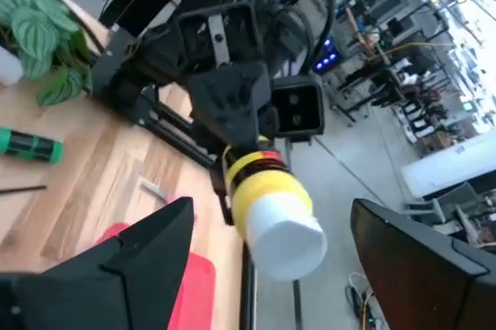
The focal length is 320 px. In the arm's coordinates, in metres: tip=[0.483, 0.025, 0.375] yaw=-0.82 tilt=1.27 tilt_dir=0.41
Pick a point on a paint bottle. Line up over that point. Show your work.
Paint bottle: at (5, 141)
Spot straight below the gripper: (269, 212)
Offset right in the image ≈ -0.082 m
Offset up in the image ≈ 0.220 m
Image right, in the arm's axes = (cos(yaw), sin(yaw)) = (cos(-0.82), sin(-0.82)) = (0.682, -0.731)
Image up, in the arm's axes = (-sin(yaw), cos(yaw)) = (0.731, 0.682)
Move = offset right * image right + offset up * image up = -0.082 * (0.682, -0.731) + 0.220 * (0.731, 0.682) = (0.105, 0.210) m
Goal = tip + move = (0.483, 0.025) + (0.105, 0.210) = (0.588, 0.235) m
Length of the move = sqrt(0.105^2 + 0.210^2) = 0.235 m
Lined up already (within 0.02 m)? 0.235 >= 0.02, so no
